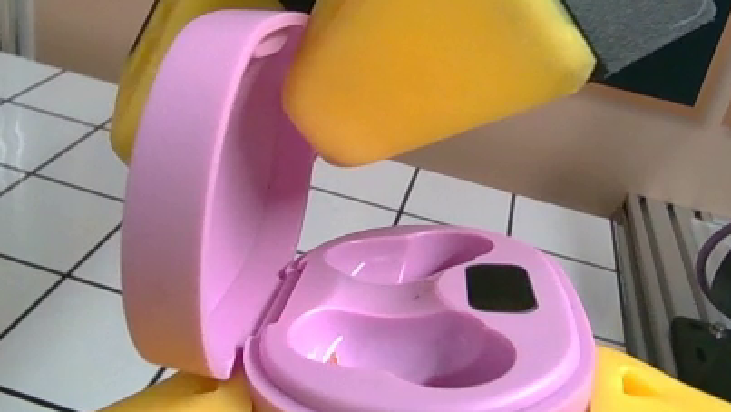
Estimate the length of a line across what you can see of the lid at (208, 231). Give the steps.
Real size ≈ 3.7 cm
Endpoints: (182, 367), (251, 10)
Apparent size = √((251 - 182)² + (367 - 10)²) = 364 px
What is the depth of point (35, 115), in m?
0.68
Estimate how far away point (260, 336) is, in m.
0.08
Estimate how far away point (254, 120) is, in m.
0.10
